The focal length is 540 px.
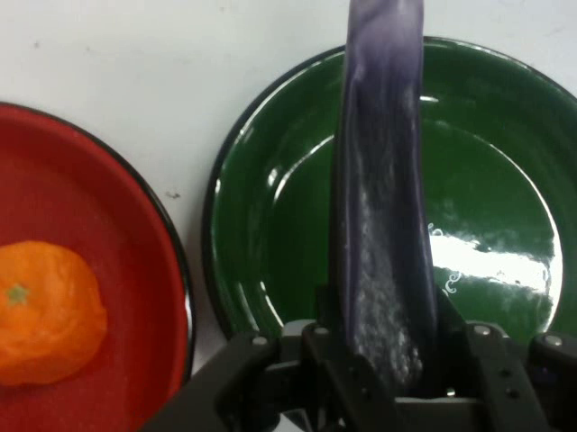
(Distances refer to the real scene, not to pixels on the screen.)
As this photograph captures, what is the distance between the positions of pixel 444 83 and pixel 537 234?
10.0 cm

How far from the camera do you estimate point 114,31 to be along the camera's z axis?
32.9cm

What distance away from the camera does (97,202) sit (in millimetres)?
282

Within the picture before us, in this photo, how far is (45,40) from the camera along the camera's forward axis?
0.325 metres

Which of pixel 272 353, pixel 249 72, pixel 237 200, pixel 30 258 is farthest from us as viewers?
pixel 249 72

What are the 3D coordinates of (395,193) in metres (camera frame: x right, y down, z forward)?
(0.033, -0.007, 0.171)

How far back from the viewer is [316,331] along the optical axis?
5.21 inches

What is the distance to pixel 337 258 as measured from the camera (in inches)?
6.55

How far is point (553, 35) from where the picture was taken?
1.129 ft

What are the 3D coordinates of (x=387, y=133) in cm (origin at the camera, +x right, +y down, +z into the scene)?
(3.1, -2.6, 17.5)

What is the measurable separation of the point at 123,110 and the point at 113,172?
0.060 m

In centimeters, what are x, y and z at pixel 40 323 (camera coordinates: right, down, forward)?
(-10.2, 4.4, 22.5)

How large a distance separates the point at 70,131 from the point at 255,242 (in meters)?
0.107

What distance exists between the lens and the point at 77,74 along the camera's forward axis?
0.319 meters

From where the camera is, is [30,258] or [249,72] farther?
[249,72]

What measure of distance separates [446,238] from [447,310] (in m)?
0.142

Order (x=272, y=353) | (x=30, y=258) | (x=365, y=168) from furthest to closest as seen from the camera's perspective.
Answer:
(x=30, y=258)
(x=365, y=168)
(x=272, y=353)

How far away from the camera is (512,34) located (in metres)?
0.343

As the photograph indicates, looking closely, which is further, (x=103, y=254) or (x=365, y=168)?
(x=103, y=254)

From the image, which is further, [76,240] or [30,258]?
[76,240]

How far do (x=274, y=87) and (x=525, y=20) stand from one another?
0.175 metres

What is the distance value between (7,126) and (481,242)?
0.835 ft

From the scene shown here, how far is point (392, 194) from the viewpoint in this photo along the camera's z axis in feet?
0.559
